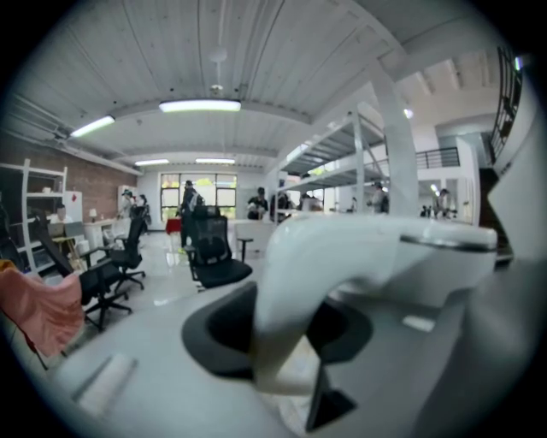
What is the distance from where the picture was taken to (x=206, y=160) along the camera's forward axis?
3.481m

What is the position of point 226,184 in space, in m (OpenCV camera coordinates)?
(-1.779, -1.257, 4.453)

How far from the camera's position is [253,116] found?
7.116ft

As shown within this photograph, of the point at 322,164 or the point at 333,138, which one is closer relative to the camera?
the point at 333,138

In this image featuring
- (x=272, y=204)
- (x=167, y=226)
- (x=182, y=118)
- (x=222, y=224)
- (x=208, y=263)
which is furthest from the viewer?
(x=272, y=204)

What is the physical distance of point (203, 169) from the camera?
4.186m

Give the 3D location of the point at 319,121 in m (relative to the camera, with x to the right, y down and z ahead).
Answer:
(0.788, -1.719, 1.903)

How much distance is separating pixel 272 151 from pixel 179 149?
277.0 cm

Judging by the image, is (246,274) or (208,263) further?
(208,263)

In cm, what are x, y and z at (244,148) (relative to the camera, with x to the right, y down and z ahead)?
(-92.4, -211.5, 353.5)

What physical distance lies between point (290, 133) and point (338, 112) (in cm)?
145.1

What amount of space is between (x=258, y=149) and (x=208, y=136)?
1.501 m

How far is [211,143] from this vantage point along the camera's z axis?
311.6cm

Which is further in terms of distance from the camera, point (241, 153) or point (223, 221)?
point (241, 153)

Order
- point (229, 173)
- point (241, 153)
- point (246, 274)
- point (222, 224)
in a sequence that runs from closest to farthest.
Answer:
point (246, 274) → point (222, 224) → point (241, 153) → point (229, 173)

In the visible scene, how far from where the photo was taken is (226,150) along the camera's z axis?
338.3 cm

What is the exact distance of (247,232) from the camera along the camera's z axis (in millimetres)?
2451

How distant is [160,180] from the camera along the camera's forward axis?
376.8cm

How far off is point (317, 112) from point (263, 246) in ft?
9.278

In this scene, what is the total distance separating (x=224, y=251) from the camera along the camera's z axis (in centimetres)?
149.5

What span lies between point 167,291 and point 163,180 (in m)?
4.432

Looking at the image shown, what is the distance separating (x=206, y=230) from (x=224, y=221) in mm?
265

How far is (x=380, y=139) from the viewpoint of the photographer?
1030 millimetres
